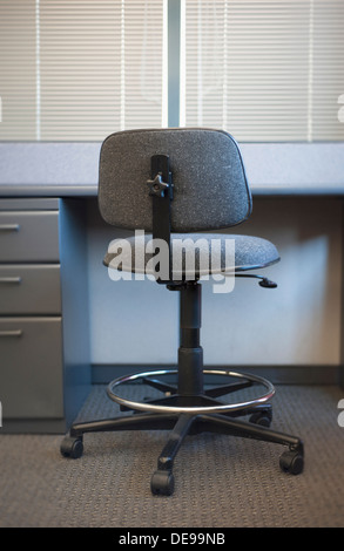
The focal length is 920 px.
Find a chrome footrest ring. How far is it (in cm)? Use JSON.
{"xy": [189, 408], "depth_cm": 245.9}
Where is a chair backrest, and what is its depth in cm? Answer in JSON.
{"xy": [190, 172], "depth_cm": 236.7}
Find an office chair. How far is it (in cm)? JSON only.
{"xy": [177, 212], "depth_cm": 239.8}
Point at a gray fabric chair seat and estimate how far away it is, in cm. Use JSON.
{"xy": [190, 250], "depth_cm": 242.4}
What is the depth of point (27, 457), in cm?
270.7
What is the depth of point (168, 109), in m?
3.457
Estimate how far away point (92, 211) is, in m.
3.407
